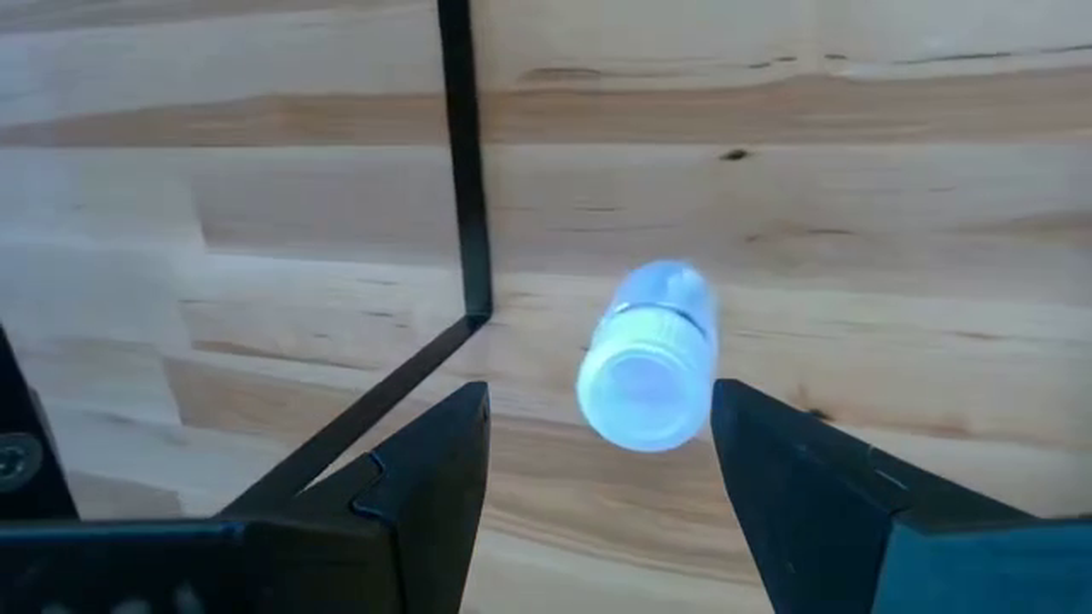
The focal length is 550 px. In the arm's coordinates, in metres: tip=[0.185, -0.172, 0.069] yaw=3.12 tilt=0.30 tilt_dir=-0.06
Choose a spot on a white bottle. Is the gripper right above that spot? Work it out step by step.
White bottle: pixel (645, 376)
Going straight down, the gripper lands at: (629, 362)
Error right in the image ≈ 0.004 m
Error up in the image ≈ -0.003 m
Image right, in the arm's axes = (cos(yaw), sin(yaw)) = (cos(3.12), sin(3.12)) = (-1.000, 0.022)
Image up, in the arm's axes = (-sin(yaw), cos(yaw)) = (-0.022, -1.000)
Move = error right × image right + error up × image up = 0.004 × (-1.000, 0.022) + (-0.003) × (-0.022, -1.000) = (-0.004, 0.003) m
New position = tip + move = (0.185, -0.172) + (-0.004, 0.003) = (0.181, -0.169) m
Length of the move = √((-0.004)² + 0.003²) = 0.005 m
Lined up (within 0.02 m)? 0.005 < 0.02, so yes
